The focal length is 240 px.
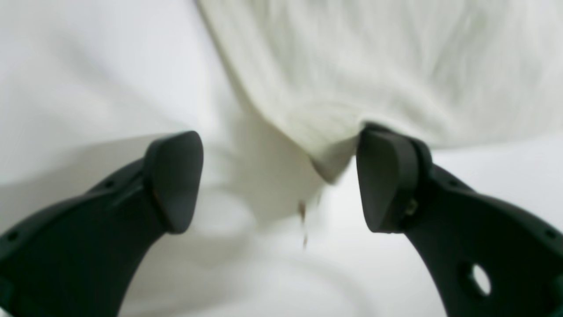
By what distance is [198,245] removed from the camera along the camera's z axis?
119 millimetres

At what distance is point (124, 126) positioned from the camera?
0.351 ft

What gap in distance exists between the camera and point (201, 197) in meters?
0.118

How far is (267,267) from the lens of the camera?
0.125 meters

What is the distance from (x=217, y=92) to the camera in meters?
0.112

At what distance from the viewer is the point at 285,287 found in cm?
12.8

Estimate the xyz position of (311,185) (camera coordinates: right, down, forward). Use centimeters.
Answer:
(1.3, 1.2, 12.3)

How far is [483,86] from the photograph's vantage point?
0.429 ft

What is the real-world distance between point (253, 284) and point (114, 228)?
0.083 metres

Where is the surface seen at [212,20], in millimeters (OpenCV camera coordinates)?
(-33, -63, 106)

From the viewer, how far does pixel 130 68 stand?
104 mm

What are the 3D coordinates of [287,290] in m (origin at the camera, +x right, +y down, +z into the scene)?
(0.001, 0.070, 0.128)

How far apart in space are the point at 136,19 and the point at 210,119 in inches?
2.03

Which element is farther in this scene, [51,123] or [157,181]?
[51,123]

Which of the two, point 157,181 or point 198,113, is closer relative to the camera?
point 157,181

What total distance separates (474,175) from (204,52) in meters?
0.167

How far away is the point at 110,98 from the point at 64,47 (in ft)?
0.088

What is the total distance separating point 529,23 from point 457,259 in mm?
148

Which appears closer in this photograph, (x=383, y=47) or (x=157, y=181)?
(x=157, y=181)

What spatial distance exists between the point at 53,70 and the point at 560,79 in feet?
0.854

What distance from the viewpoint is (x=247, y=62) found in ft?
0.365
